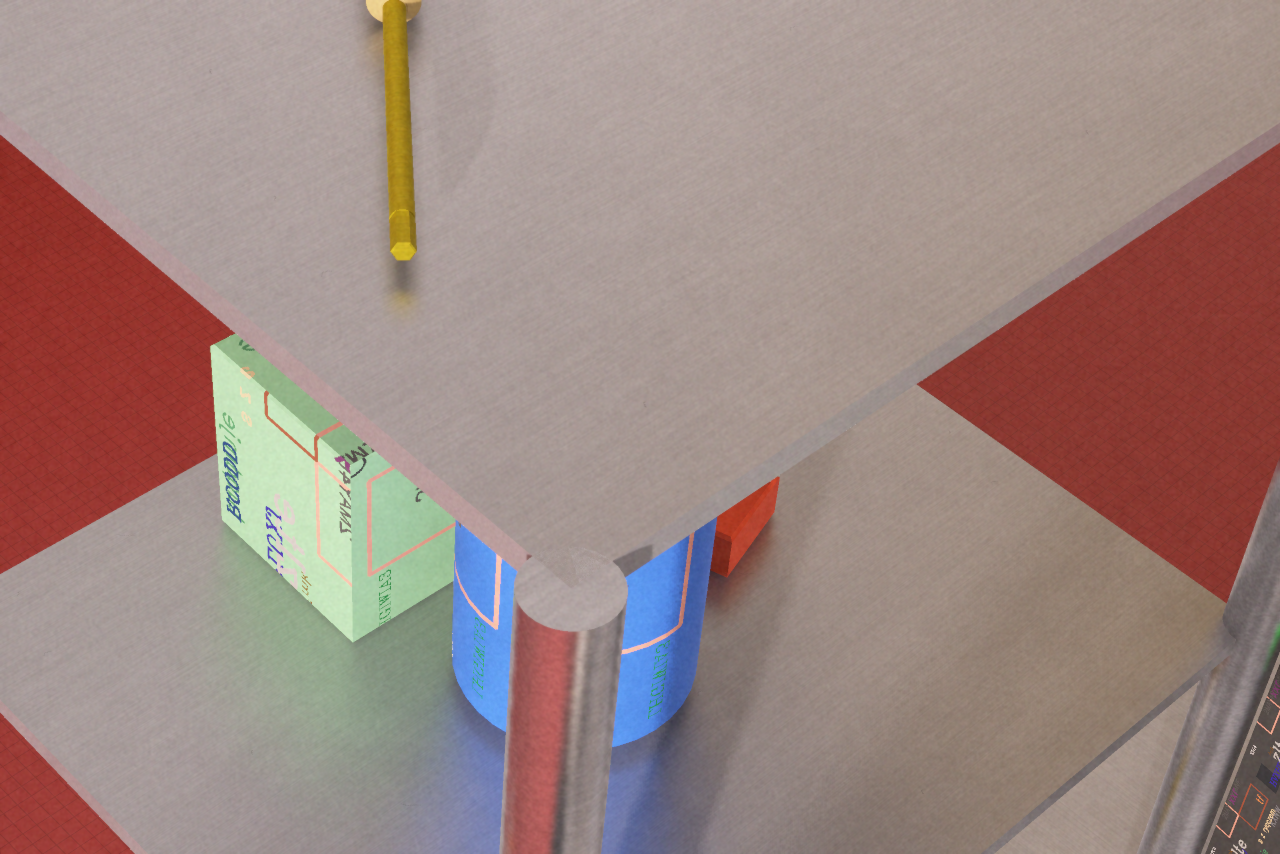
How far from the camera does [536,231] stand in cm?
48.8

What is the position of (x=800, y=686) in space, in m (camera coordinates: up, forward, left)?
(-0.076, 0.711, -0.047)

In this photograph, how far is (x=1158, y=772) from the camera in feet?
3.30

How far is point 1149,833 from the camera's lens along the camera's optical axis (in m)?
0.81

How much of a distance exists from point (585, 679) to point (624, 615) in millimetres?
13

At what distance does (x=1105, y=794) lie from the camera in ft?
3.26

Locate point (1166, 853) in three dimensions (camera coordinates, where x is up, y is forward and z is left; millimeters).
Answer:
(-142, 810, -175)

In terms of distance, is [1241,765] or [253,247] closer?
[253,247]

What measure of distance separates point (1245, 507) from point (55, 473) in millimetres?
1153

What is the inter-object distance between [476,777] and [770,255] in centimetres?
24.3

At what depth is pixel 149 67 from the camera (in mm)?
518

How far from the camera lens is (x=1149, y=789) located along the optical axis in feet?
3.28

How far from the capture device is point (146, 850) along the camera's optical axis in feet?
2.14

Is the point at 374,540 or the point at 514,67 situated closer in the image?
the point at 514,67

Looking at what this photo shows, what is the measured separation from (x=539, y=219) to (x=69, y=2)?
12.4 centimetres

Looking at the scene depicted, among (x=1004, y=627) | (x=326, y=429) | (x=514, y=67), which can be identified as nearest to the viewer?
(x=514, y=67)

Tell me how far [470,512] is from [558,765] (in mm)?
48

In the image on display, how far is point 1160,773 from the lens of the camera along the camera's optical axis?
39.56 inches

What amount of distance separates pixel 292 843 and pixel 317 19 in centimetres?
23.8

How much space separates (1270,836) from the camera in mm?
866

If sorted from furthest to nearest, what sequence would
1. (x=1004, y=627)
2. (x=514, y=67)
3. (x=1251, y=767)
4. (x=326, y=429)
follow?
(x=1251, y=767)
(x=1004, y=627)
(x=326, y=429)
(x=514, y=67)

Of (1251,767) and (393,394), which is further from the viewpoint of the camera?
(1251,767)

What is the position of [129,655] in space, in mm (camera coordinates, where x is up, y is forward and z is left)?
(-66, 701, 147)
